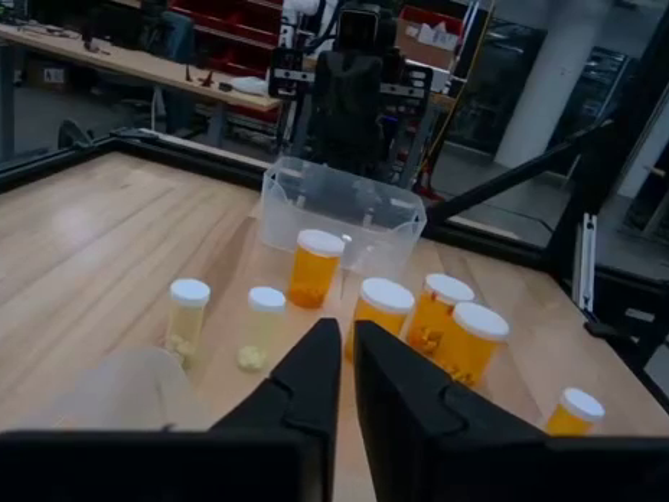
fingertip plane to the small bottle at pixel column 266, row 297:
21 centimetres
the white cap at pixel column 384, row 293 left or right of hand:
right
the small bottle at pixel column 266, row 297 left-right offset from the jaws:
left by 4 centimetres
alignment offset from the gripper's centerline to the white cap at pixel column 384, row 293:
right by 5 centimetres and down by 10 centimetres
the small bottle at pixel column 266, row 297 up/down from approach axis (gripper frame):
down by 8 centimetres
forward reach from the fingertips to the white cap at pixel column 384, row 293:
25 centimetres
